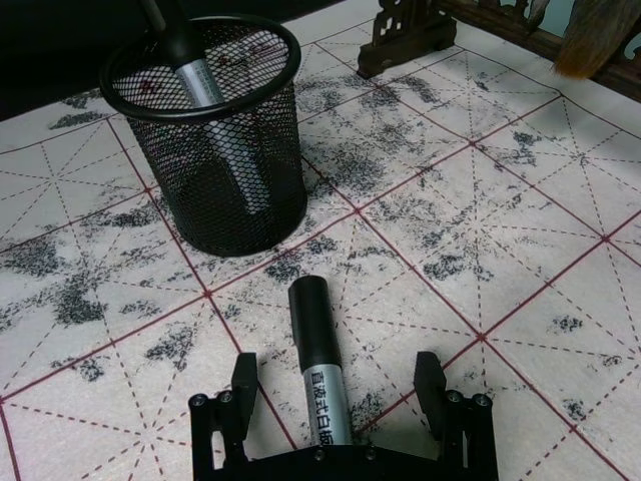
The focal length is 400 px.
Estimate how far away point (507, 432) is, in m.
0.164
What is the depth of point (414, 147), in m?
0.275
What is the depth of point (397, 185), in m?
0.254
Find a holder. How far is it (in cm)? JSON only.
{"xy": [225, 151], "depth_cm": 17.0}
